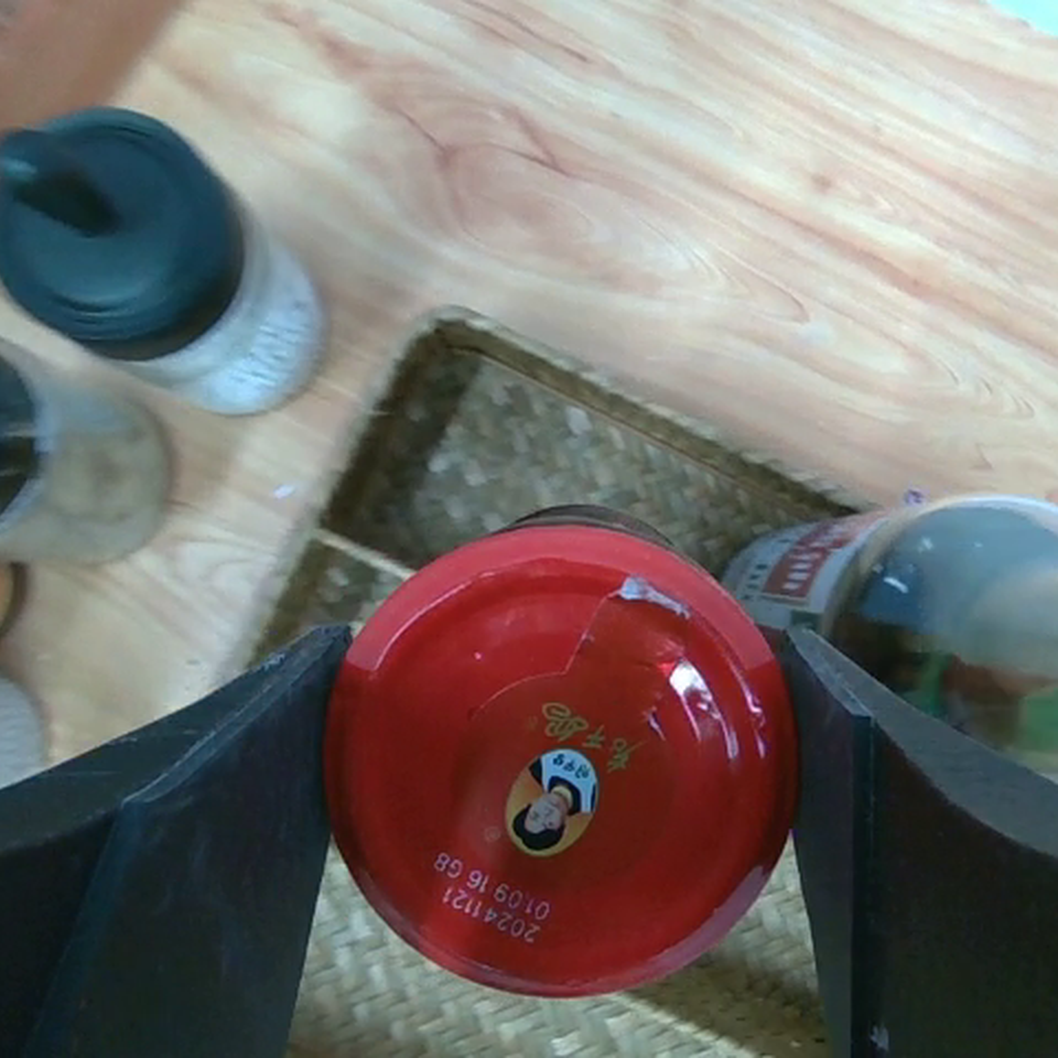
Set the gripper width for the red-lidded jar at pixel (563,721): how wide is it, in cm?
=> 6.3
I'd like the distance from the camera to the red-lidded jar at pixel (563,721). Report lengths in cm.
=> 12.5
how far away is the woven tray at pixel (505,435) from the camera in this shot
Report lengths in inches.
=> 13.8
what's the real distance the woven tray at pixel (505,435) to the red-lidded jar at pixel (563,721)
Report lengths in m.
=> 0.234
